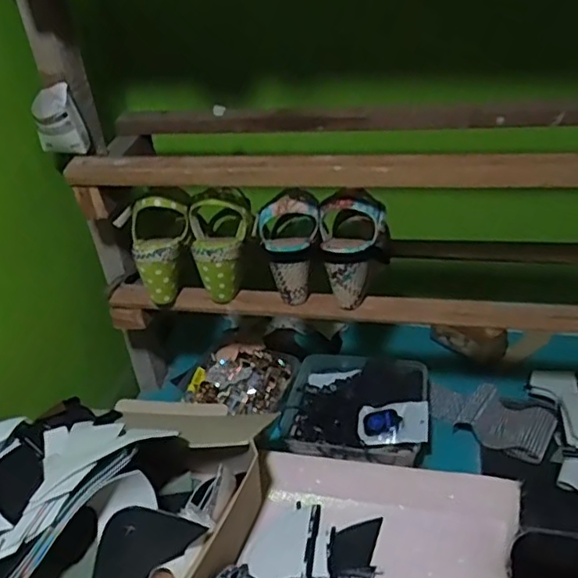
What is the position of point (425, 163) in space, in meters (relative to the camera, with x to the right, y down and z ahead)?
(0.152, -0.140, 0.705)

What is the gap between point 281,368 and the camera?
100.3 cm

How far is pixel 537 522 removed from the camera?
31.26 inches

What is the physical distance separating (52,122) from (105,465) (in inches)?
17.42

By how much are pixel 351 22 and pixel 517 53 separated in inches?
10.80

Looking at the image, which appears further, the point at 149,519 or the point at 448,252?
the point at 448,252

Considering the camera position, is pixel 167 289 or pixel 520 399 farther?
pixel 520 399

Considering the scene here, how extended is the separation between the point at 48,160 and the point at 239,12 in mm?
426

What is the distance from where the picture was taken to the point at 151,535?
0.55 meters

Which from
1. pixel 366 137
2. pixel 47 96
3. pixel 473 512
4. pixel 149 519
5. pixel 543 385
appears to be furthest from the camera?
pixel 543 385

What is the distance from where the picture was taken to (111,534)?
555 millimetres

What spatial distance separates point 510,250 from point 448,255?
0.09 metres

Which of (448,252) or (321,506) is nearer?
(321,506)

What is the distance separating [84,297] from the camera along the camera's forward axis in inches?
38.07

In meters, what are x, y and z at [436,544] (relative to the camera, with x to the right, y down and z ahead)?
(0.157, 0.271, 0.652)

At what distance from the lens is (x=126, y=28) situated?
1.03 meters

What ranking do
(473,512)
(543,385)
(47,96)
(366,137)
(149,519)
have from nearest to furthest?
(149,519) → (473,512) → (47,96) → (366,137) → (543,385)

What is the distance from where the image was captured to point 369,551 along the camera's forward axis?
648 mm

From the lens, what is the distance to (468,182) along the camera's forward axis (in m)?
0.71

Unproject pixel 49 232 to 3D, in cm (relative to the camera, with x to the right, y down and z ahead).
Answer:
(-34.6, -8.2, 89.0)

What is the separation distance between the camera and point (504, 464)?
0.88 meters

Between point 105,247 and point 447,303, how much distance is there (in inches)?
19.78

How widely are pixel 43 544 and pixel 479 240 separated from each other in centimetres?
73.6
